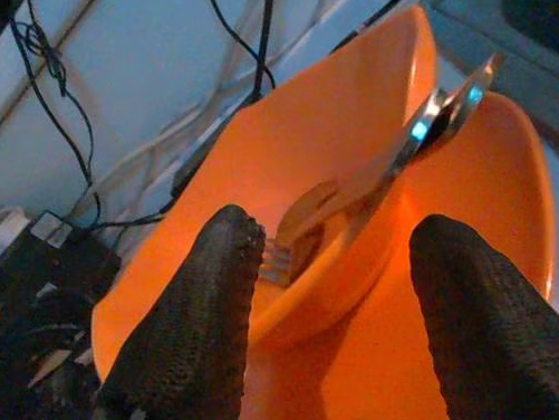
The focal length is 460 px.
depth of pixel (456, 238)
A rough figure will do. About 8 cm.
The orange bowl at (305, 159) — depth? A rough figure will do. About 26 cm.
Estimate, in the real 3D scene, the distance from the orange bowl at (305, 159) to pixel (11, 347). A rough figure will do. About 31 cm.
From the camera, how far is pixel (117, 296)? A rough figure will do. About 25 cm.
Distance of pixel (222, 189) from the lens? A rough figure will do. About 27 cm.
Estimate how far from the lens pixel (177, 277) is. A rough figure will do. About 8 cm.
Tell me: pixel (337, 57) or pixel (11, 347), which is nearer the camera? Pixel (337, 57).
